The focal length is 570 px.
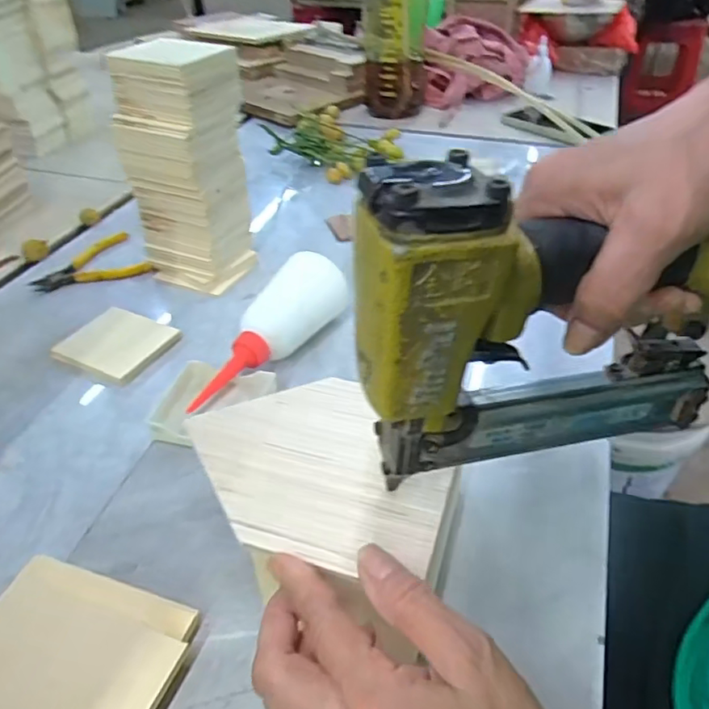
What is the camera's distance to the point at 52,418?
1.484 ft

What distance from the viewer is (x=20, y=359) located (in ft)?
1.65

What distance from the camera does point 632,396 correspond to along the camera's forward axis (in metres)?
0.28

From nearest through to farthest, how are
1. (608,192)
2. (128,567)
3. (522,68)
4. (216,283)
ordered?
(608,192)
(128,567)
(216,283)
(522,68)

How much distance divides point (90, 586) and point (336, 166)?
1.980 feet

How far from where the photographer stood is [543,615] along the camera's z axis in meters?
0.32

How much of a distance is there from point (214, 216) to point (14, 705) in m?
0.40

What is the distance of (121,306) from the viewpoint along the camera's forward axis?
55.7 cm

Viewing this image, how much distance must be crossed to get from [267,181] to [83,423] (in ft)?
1.55

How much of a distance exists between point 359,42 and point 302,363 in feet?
2.50

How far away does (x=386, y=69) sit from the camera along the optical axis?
907 millimetres

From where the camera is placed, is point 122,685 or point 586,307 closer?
point 586,307

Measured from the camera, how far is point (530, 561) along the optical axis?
1.113 ft

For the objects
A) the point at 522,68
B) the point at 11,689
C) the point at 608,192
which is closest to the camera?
the point at 608,192

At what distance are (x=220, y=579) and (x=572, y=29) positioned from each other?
1.16m

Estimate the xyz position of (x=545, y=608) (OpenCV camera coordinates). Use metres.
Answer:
(0.107, 0.142, 0.320)

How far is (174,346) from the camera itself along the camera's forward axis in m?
0.52

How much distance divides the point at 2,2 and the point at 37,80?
10.1 cm

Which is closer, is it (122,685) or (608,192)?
(608,192)

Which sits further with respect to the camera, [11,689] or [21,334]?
[21,334]

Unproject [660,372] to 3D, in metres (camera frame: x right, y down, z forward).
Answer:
(0.155, 0.009, 0.289)

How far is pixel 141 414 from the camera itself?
1.480ft

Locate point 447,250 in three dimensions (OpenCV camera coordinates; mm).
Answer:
(30, -33, 185)
